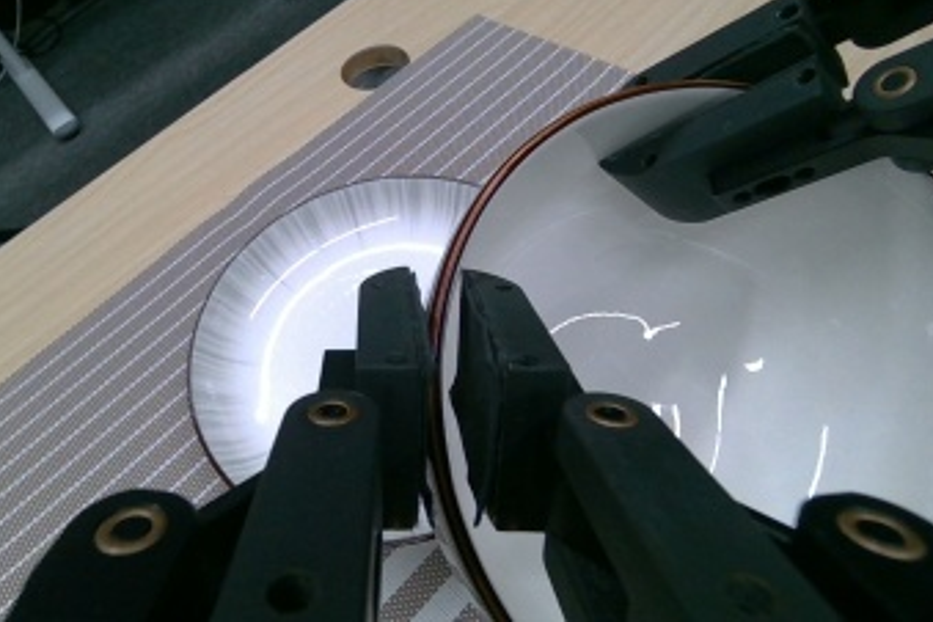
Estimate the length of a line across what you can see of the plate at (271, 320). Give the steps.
Actual size ~ 16.1 cm
Edge pixels: (195, 416), (425, 179)
Size in the image = sqrt((425 - 195)**2 + (416 - 179)**2) = 330 px
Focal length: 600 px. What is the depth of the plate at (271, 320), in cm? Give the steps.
Depth = focal length * actual size / size in the image = 600 * 16.1 / 330 = 29.3 cm
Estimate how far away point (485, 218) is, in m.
0.10
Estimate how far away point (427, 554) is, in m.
0.24
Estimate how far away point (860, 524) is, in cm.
5.4
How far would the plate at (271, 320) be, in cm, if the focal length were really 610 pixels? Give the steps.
Depth = focal length * actual size / size in the image = 610 * 16.1 / 330 = 29.8 cm
